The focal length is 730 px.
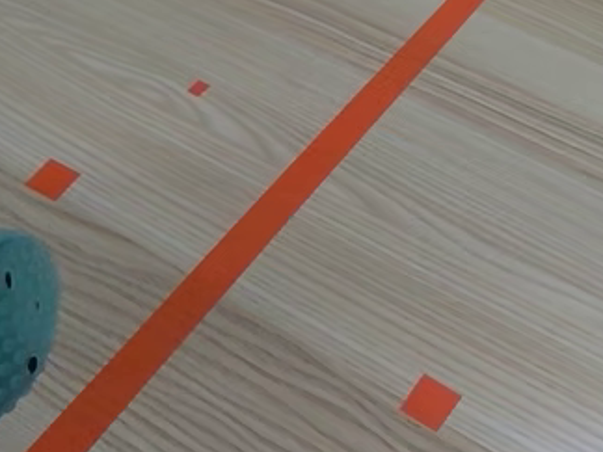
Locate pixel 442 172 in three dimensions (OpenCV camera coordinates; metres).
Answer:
(0.073, -0.028, 0.372)

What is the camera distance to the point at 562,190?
0.36 meters

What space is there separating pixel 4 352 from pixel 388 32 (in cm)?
36.6

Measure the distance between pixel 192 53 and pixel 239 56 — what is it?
0.087ft

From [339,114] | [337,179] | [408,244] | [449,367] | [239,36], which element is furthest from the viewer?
[239,36]

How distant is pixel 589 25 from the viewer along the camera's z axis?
43.3 cm

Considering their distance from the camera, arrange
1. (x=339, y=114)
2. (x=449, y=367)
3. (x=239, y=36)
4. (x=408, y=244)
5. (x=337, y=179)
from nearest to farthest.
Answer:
(x=449, y=367) → (x=408, y=244) → (x=337, y=179) → (x=339, y=114) → (x=239, y=36)

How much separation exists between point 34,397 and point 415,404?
0.16 metres

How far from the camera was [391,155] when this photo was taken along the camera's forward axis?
38.1cm

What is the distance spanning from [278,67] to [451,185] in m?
0.12

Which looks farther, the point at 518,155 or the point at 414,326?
the point at 518,155

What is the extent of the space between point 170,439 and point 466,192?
18.1 centimetres

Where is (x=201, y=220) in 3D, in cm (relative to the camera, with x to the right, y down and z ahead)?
(-4.6, -0.3, 36.2)

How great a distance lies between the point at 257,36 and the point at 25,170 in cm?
14.8

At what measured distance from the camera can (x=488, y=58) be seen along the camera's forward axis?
42.0 cm

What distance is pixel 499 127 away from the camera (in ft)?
1.27

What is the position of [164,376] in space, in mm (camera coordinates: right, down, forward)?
(-56, 63, 316)

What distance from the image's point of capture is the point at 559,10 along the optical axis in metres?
0.44

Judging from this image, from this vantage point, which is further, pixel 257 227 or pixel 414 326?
pixel 257 227

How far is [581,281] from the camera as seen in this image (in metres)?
0.33

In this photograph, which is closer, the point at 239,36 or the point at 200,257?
the point at 200,257

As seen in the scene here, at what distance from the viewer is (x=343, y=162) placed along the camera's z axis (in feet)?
1.24

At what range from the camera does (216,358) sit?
0.32 metres
